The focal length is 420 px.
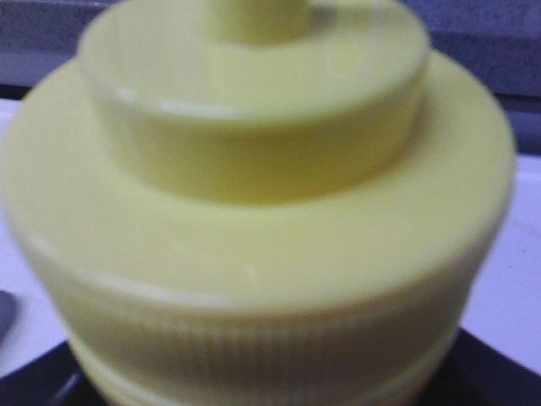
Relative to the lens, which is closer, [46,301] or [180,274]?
[180,274]

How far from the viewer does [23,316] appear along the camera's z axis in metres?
0.240

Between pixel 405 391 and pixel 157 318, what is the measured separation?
0.132ft

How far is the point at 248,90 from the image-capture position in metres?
0.051

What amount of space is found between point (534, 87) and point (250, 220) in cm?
26.0

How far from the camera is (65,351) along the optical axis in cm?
6.5

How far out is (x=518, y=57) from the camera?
0.780 ft

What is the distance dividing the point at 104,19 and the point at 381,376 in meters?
0.071

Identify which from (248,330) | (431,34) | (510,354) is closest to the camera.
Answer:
(248,330)

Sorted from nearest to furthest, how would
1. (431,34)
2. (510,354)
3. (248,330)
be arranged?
1. (248,330)
2. (510,354)
3. (431,34)

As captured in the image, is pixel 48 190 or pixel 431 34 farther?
pixel 431 34

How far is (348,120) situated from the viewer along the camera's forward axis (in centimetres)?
5.3

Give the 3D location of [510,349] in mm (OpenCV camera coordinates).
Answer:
(124, 80, 215)

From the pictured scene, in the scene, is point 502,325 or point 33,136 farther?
point 502,325

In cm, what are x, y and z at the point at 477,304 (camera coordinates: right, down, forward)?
(11.5, 6.1, 23.1)

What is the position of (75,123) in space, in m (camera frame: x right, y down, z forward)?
(-0.028, -0.010, 0.062)

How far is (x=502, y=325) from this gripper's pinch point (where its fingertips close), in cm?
16.6

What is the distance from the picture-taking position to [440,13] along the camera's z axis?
0.249 meters

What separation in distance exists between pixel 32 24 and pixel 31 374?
1.044ft

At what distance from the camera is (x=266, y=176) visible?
0.053m

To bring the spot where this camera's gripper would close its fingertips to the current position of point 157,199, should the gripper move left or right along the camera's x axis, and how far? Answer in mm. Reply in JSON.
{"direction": "left", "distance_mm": 18}

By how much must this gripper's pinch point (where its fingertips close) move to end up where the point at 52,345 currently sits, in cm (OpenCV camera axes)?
(-12.0, 5.1, 11.2)

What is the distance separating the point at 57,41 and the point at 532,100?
1.117 ft

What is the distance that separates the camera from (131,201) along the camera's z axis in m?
0.054

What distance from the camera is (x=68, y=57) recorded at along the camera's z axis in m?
0.327

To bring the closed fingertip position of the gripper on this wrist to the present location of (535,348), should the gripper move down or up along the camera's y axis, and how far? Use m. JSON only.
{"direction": "down", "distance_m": 0.048}

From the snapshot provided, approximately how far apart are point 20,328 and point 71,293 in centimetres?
22.6
